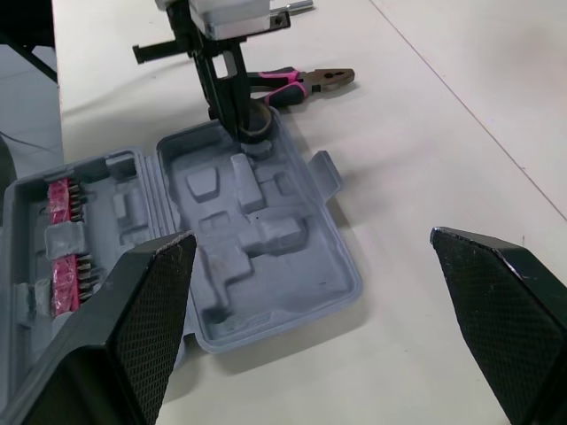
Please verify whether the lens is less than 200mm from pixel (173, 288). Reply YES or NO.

YES

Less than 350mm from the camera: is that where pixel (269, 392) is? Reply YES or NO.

YES

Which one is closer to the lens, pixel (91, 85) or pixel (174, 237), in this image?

pixel (174, 237)

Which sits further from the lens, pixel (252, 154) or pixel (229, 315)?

pixel (252, 154)

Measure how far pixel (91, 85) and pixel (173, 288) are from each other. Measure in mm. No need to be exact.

394mm

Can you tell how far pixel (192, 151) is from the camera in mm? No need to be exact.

324mm

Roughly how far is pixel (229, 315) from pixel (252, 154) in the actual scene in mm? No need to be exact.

142mm

